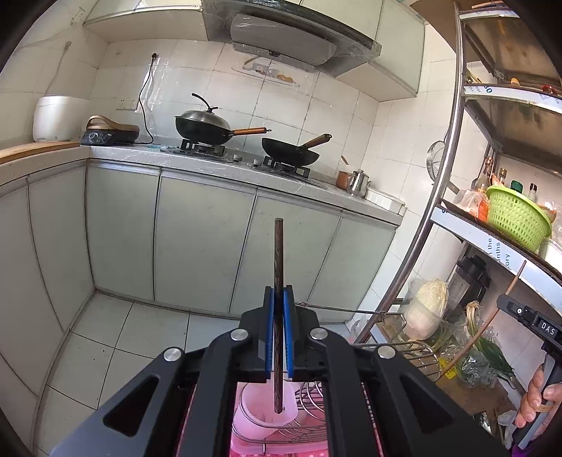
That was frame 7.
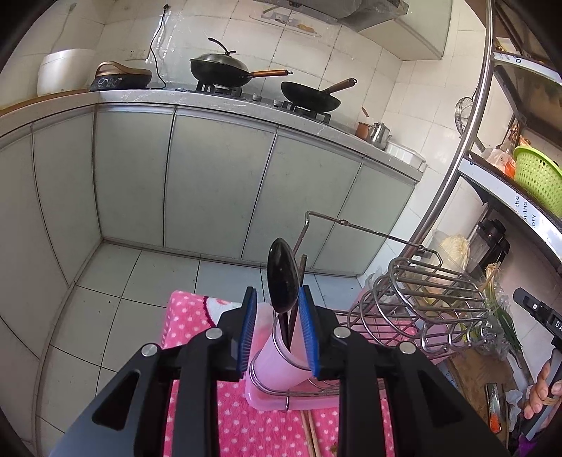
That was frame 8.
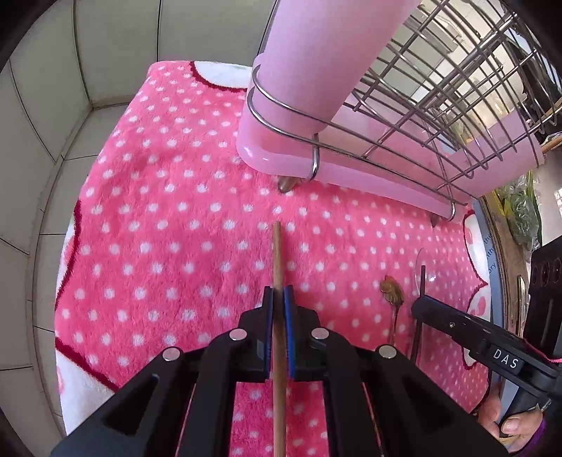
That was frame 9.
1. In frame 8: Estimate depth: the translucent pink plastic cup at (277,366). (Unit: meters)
About 0.162 m.
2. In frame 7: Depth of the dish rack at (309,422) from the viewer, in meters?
About 0.255 m.
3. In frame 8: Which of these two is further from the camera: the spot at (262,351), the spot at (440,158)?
The spot at (440,158).
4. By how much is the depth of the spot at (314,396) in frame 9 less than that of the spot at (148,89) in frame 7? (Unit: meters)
0.826 m.
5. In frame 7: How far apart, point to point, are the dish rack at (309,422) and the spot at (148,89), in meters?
About 1.664 m.
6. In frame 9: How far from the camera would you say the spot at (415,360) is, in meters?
About 0.141 m.
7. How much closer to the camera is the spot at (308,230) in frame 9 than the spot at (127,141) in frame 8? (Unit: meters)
0.481 m.
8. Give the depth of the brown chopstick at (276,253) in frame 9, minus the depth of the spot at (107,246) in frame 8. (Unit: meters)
-0.745 m.
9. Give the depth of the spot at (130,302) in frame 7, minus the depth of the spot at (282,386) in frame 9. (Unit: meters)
0.820 m.
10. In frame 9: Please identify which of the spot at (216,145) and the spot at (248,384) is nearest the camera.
The spot at (248,384).
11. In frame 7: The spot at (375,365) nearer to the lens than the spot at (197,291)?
Yes.
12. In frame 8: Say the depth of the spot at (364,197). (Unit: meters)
About 0.964 m.
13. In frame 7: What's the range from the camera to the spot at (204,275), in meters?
About 0.936 m.
